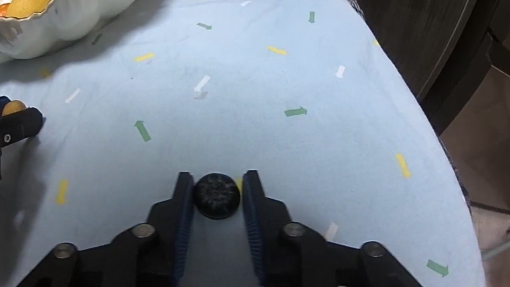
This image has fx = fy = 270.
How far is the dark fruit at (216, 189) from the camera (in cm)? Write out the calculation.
True span ~ 2.2 cm
Endpoints: (216, 172), (216, 220)
Span in pixels = 220 - 172 = 48 px
Depth = focal length * true span / span in pixels = 270 * 2.2 / 48 = 12.4 cm
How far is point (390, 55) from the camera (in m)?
0.467
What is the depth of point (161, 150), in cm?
14.3
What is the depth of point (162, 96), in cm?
16.8
